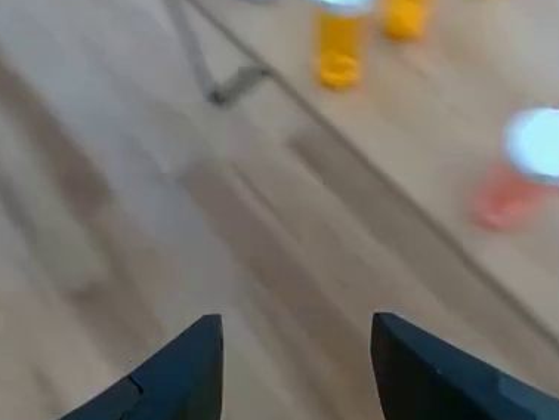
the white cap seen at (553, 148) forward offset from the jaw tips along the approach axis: 13.4 centimetres
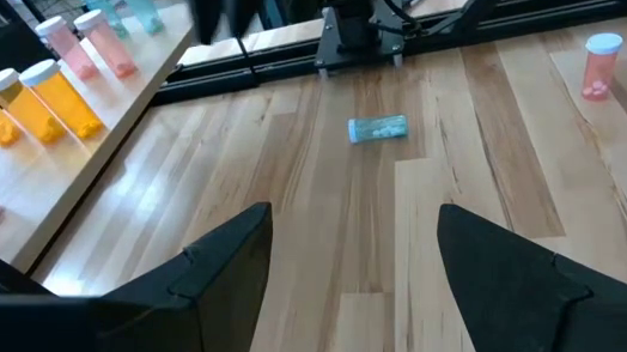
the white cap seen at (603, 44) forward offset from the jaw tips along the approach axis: 28.2 centimetres
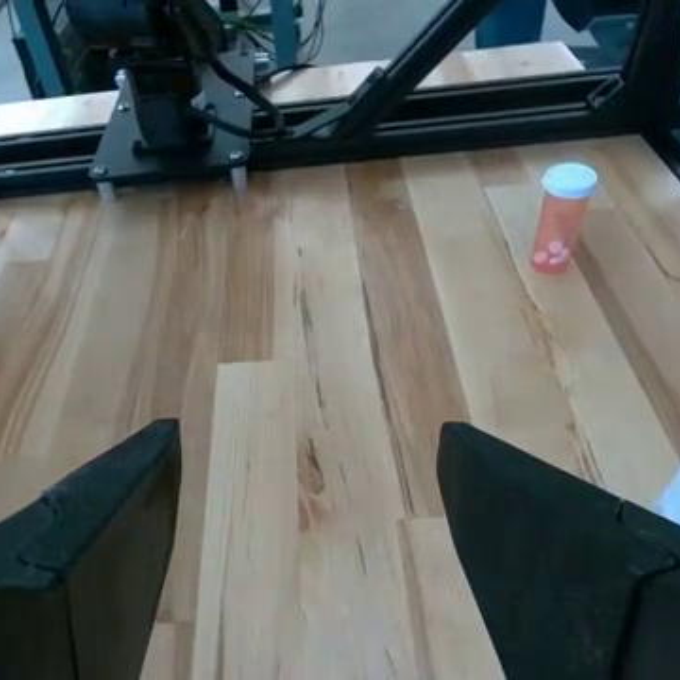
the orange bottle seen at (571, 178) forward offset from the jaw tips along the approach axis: 26.2 centimetres
